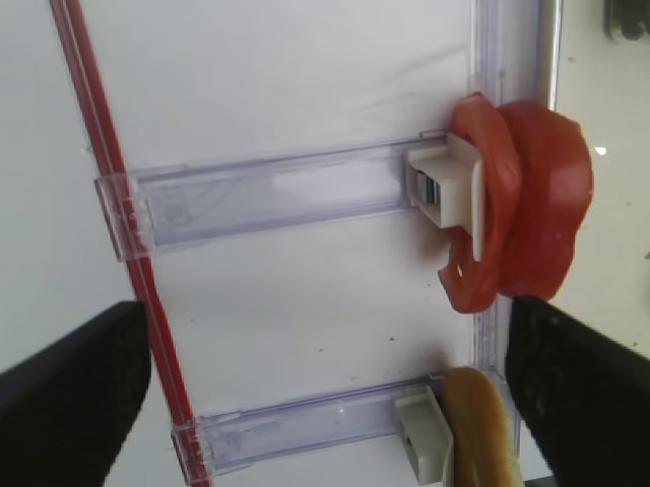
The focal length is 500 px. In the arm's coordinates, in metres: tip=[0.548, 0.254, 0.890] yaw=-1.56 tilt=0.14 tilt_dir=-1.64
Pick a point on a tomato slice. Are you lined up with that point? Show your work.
Tomato slice: pixel (549, 142)
Going straight down, the gripper lands at: (290, 187)
Offset right in the image ≈ 0.087 m
Offset up in the image ≈ 0.030 m
Image right, in the arm's axes = (cos(yaw), sin(yaw)) = (cos(-1.56), sin(-1.56)) = (0.011, -1.000)
Image up, in the arm's axes = (-sin(yaw), cos(yaw)) = (1.000, 0.011)
Move = offset right × image right + offset up × image up = 0.087 × (0.011, -1.000) + 0.030 × (1.000, 0.011) = (0.031, -0.087) m
New position = tip + move = (0.548, 0.254) + (0.031, -0.087) = (0.579, 0.167) m
Distance to move = √(0.031² + (-0.087)²) = 0.092 m
Lined up (within 0.02 m)? 0.092 ≥ 0.02, so no
